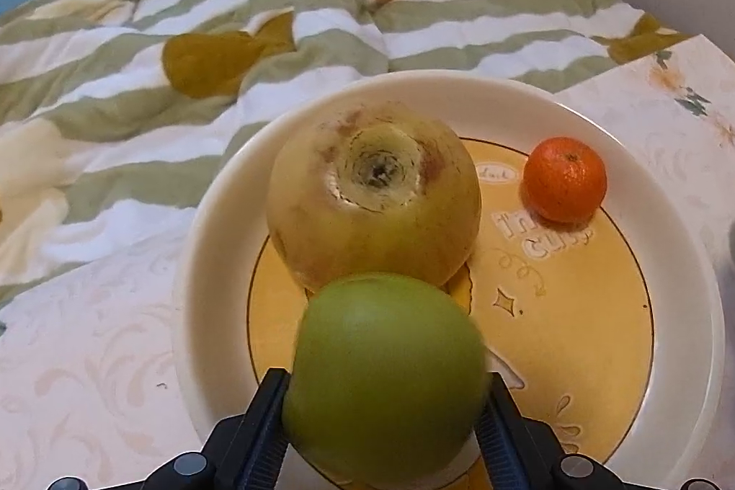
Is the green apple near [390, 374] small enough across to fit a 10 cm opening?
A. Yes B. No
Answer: A. Yes
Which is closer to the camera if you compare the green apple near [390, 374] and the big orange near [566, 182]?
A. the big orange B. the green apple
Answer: B. the green apple
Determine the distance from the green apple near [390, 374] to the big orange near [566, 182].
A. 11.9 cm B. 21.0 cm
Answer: A. 11.9 cm
